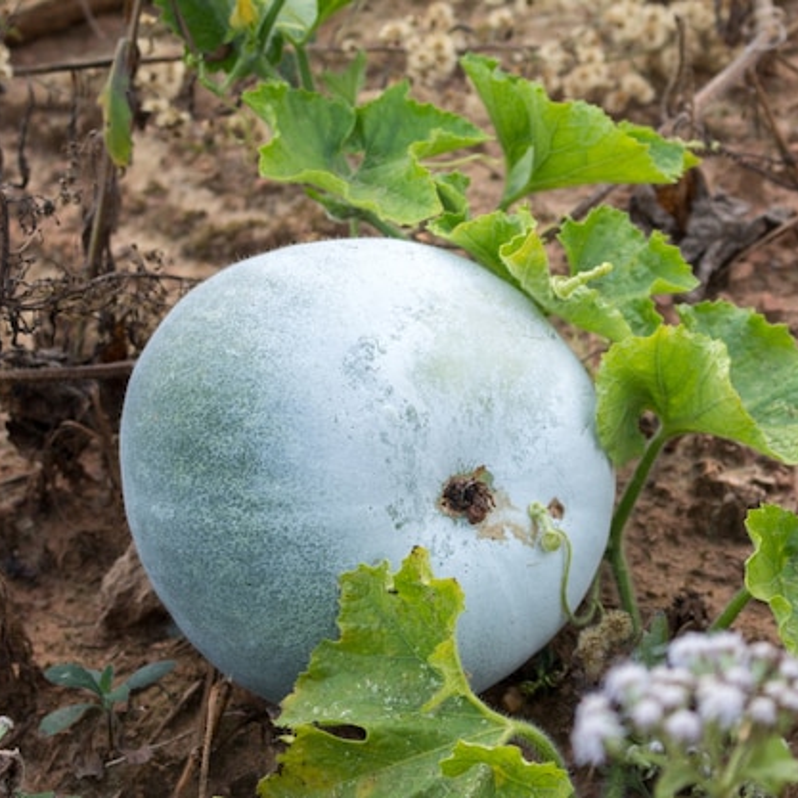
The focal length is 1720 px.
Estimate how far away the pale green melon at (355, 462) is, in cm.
84.6
